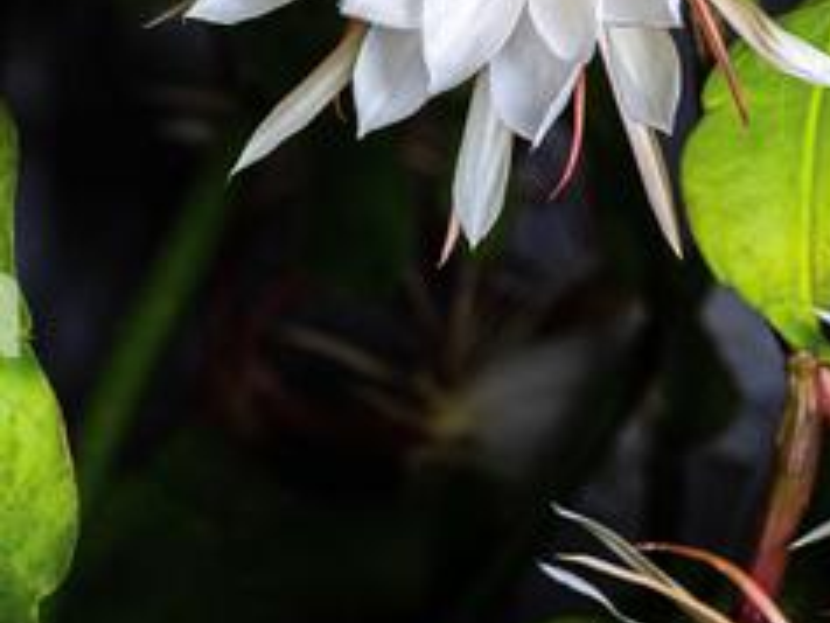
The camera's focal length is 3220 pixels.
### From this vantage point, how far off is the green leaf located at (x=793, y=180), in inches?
Roughly 26.0 inches

